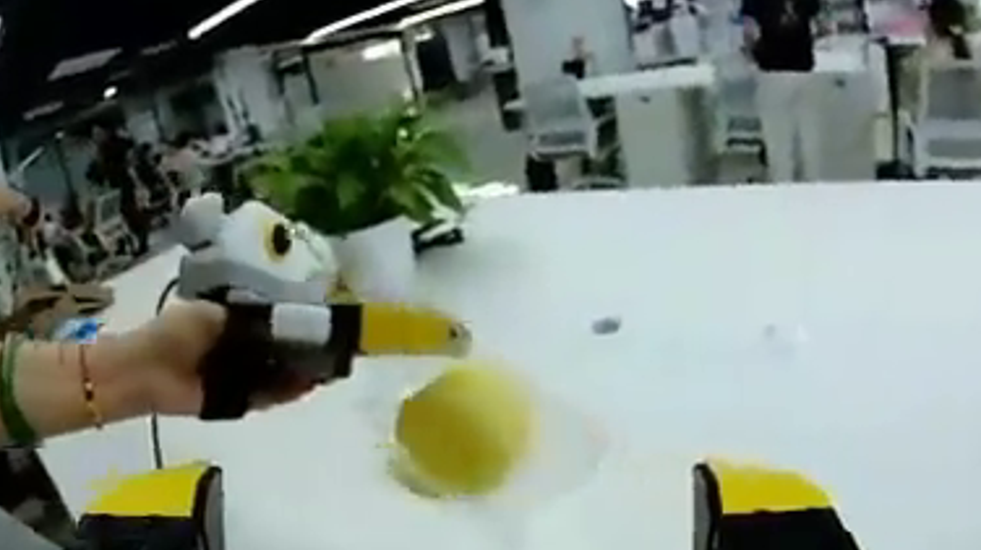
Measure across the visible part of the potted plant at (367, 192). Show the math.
Actual span: about 25.9 cm
Edge pixels: (326, 234), (431, 129)
Span in the image = sqrt((431 - 326)^2 + (234 - 129)^2) = 148 px
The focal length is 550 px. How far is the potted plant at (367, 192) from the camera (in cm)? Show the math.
Depth = focal length * actual span / span in the image = 550 * 25.9 / 148 = 96.2 cm
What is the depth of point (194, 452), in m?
0.609
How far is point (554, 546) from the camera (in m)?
0.383
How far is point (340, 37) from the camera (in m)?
5.877
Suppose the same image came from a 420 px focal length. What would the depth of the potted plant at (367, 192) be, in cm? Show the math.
Depth = focal length * actual span / span in the image = 420 * 25.9 / 148 = 73.5 cm
